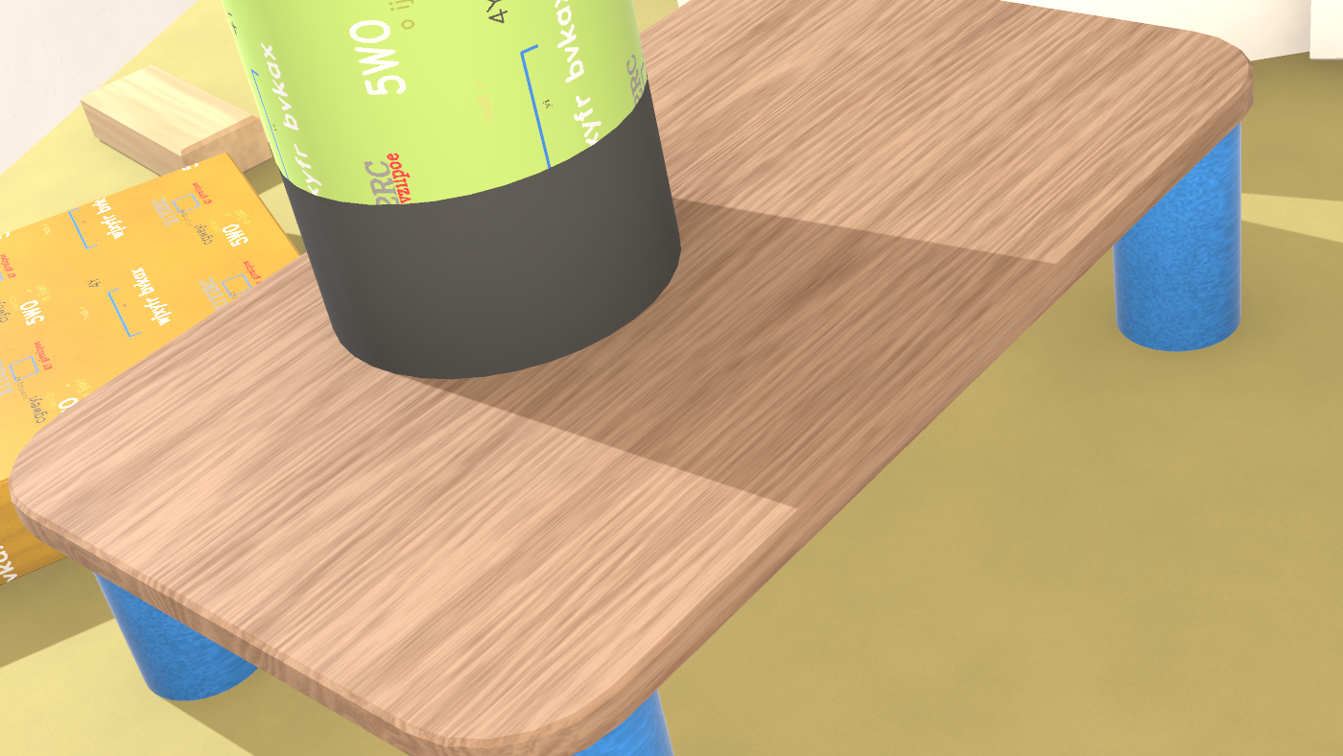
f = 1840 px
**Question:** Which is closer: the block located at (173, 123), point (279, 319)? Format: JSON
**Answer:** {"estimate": "point (279, 319)"}

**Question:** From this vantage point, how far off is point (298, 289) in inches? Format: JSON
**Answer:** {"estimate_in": 15.8}

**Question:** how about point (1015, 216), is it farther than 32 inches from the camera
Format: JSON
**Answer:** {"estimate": false}

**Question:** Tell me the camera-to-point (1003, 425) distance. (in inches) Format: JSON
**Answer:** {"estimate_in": 16.6}

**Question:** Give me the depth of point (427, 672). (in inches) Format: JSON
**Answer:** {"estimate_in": 11.6}

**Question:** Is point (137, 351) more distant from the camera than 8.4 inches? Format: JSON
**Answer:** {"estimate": true}

